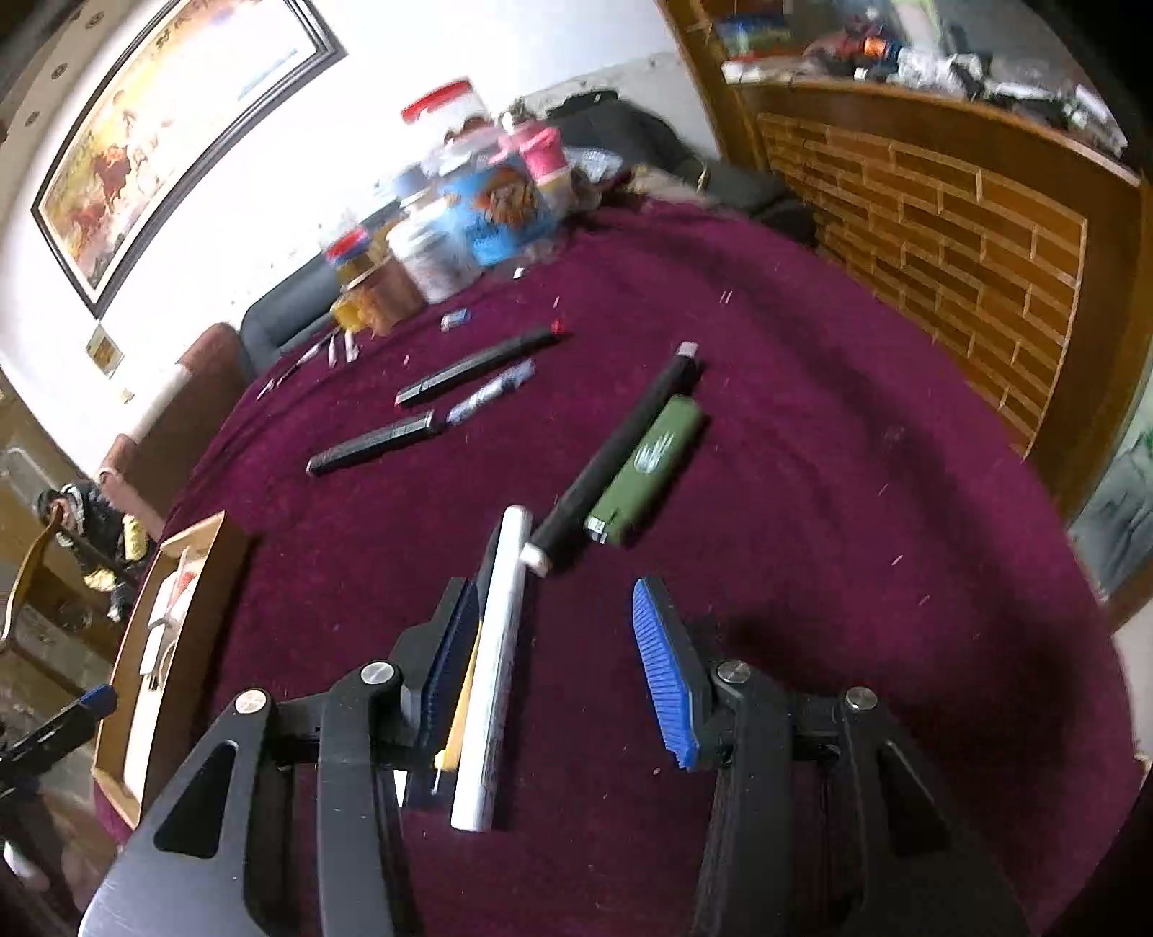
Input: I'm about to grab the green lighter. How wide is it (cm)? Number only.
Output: 2.1
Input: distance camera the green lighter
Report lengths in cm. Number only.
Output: 18.1
